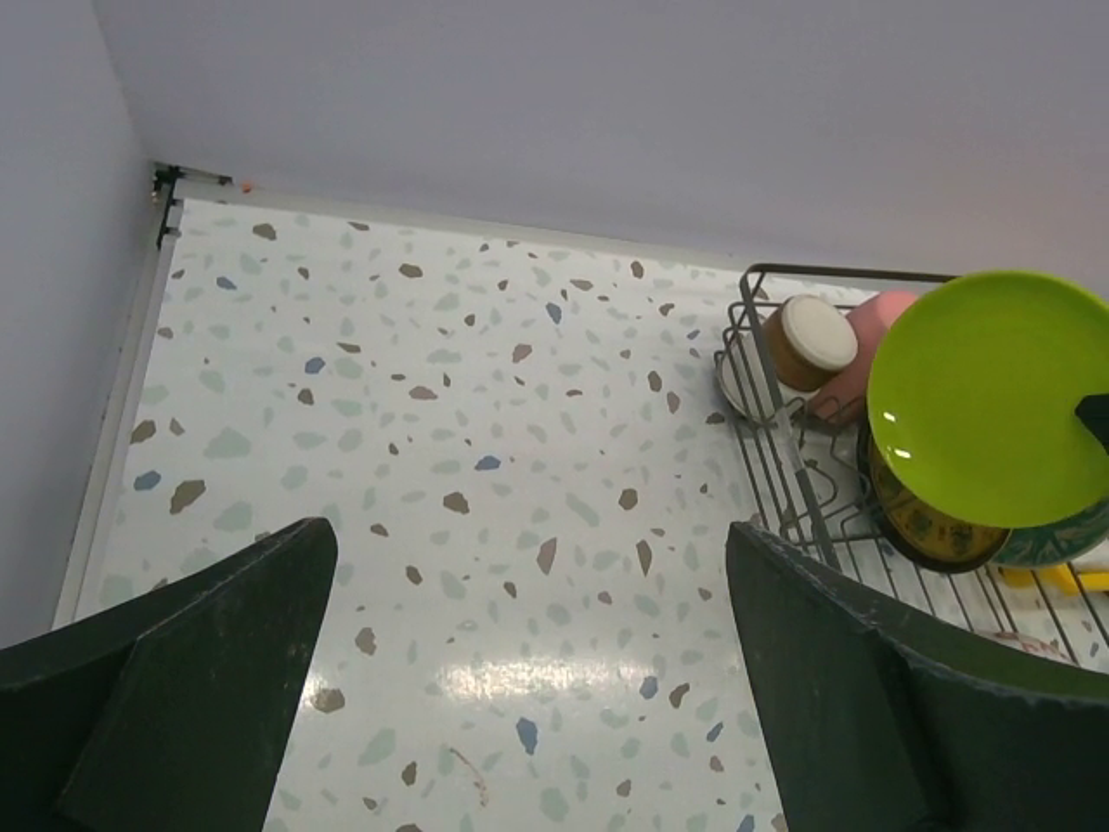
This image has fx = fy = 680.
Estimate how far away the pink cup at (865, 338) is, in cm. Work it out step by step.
Real span ≈ 11.6 cm
Opposite edges: (828, 420), (888, 291)
Apparent span = √((888 - 828)² + (420 - 291)²) = 142 px
Distance from the camera = focal length · real span / apparent span = 680 · 11.6 / 142 = 55.5 cm
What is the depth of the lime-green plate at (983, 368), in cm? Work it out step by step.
Real span ≈ 15.0 cm
Opposite edges: (988, 272), (988, 524)
Apparent span = 524 - 272 = 252 px
Distance from the camera = focal length · real span / apparent span = 680 · 15.0 / 252 = 40.5 cm
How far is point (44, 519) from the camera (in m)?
0.40
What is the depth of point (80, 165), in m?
0.42
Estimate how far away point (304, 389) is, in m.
0.48
